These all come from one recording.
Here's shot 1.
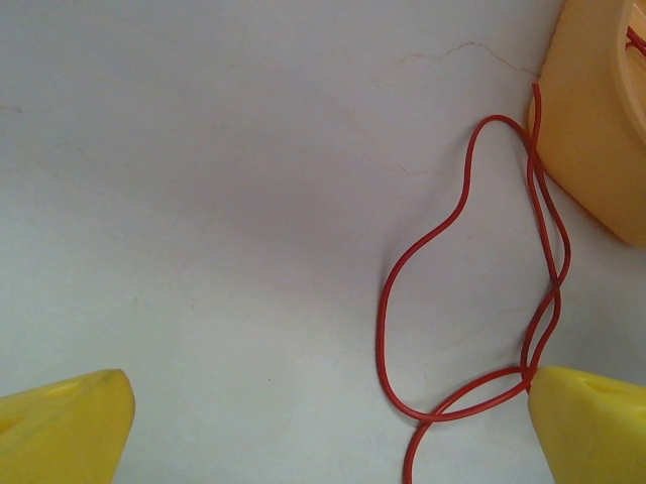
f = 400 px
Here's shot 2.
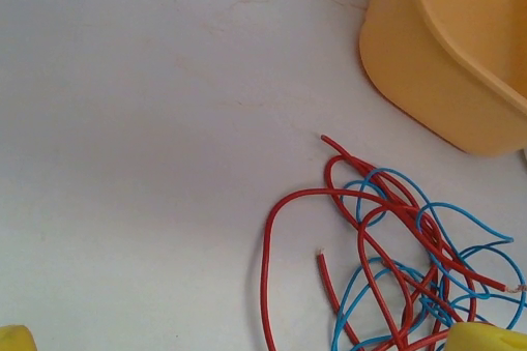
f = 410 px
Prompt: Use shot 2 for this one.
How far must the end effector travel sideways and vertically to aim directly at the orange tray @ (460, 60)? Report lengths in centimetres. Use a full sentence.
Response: You point straight at the orange tray @ (460, 60) after moving 11.8 centimeters to the right and 4.3 centimeters up.

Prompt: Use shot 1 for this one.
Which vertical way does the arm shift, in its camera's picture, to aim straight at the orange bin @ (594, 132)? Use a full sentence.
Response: Aiming the end effector at the orange bin @ (594, 132) requires, in the camera image, a move up.

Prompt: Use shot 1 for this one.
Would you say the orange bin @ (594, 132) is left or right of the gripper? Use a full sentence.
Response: Horizontally, the orange bin @ (594, 132) is offset from the gripper to the right.

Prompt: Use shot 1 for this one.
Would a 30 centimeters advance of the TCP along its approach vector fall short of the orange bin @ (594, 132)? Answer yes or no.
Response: No.

